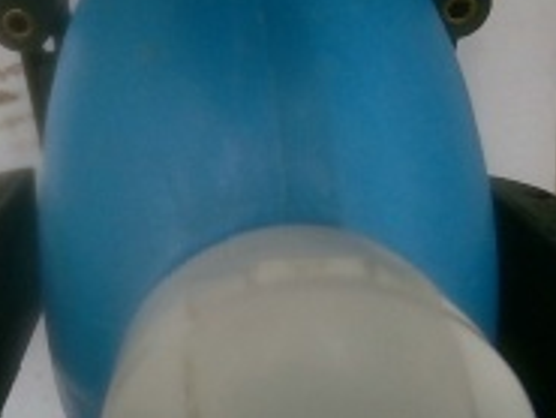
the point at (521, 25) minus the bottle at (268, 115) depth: 9 inches
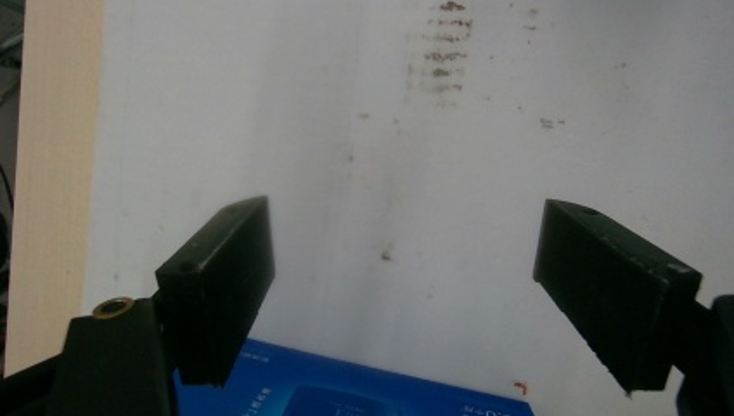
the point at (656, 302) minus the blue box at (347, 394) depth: -7 inches
